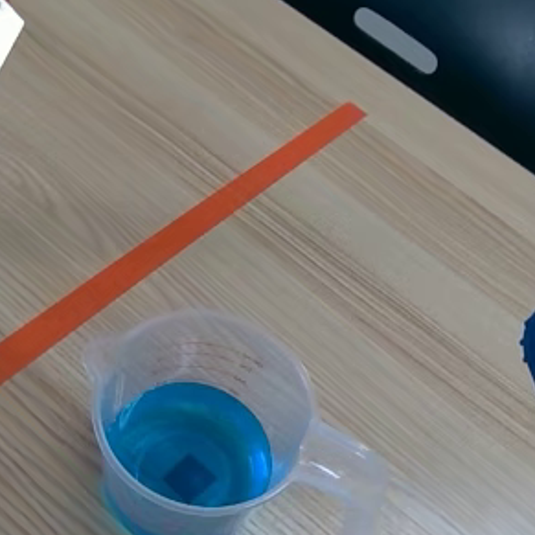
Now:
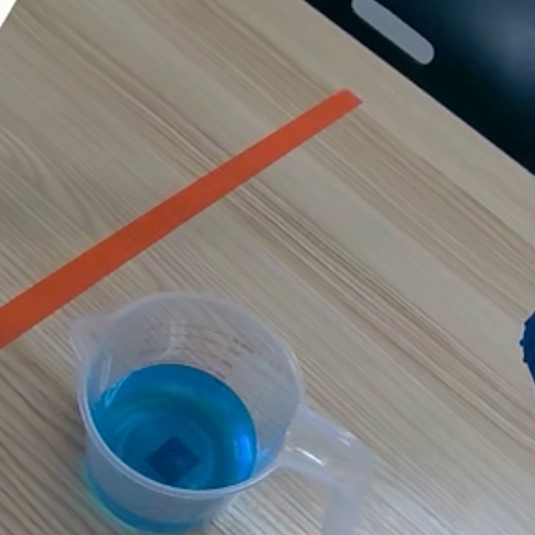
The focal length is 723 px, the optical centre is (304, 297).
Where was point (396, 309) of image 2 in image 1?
[407, 320]
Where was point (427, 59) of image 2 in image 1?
[431, 69]
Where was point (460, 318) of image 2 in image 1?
[473, 326]
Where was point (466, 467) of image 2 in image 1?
[483, 476]
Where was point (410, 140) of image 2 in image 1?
[416, 150]
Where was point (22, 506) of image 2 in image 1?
[42, 528]
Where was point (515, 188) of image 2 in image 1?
[523, 193]
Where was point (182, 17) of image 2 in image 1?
[186, 39]
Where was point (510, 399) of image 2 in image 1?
[526, 406]
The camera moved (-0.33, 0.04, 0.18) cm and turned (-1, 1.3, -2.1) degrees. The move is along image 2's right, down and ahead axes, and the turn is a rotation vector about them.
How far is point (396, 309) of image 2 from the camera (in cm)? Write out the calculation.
Match in image 1: (407, 320)
Lens distortion: small
With the camera's turn undone = (407, 320) rotated by (1, -1.3, 2.1) degrees = (390, 311)
Disparity in x = 390 - 396 = -6 px, too small to triangulate
Depth by eye ≈ 46.7 cm
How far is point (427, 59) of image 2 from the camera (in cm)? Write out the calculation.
Match in image 1: (431, 69)
Lens distortion: small
With the camera's turn undone = (431, 69) rotated by (1, -1.3, 2.1) degrees = (423, 60)
Disparity in x = 423 - 427 = -4 px, too small to triangulate
Depth by eye ≈ 77.4 cm
